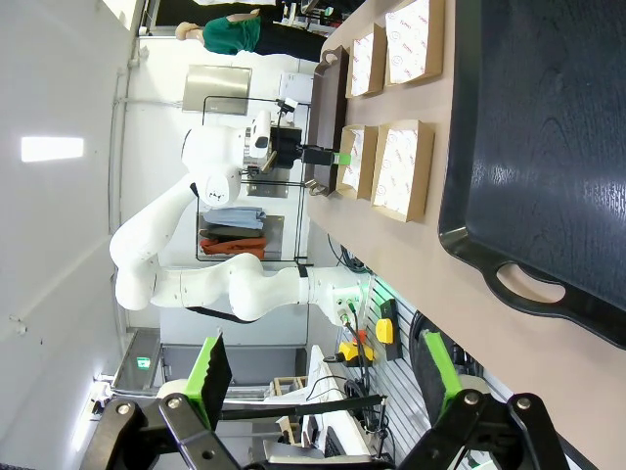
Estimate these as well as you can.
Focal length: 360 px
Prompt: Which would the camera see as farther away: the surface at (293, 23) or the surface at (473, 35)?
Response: The surface at (293, 23).

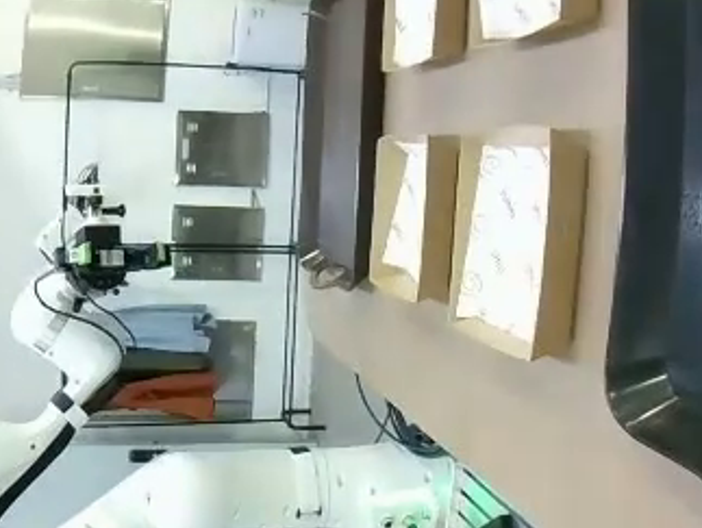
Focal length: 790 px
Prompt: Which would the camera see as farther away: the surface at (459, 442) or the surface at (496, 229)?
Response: The surface at (459, 442).

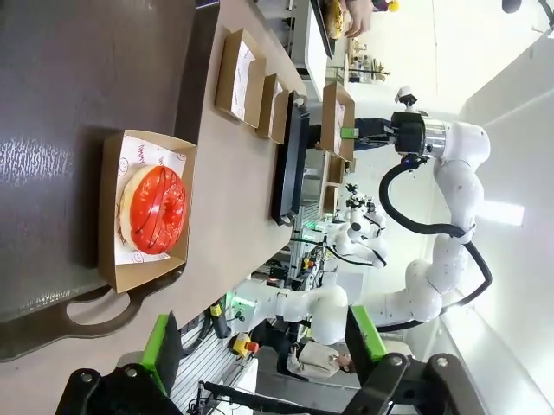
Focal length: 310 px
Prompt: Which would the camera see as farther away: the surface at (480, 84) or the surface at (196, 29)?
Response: The surface at (480, 84).

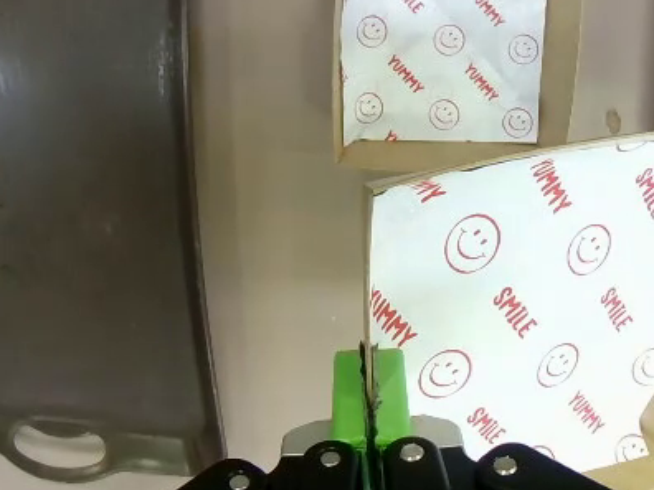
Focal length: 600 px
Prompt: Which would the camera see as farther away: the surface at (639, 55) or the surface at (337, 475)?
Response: The surface at (639, 55).

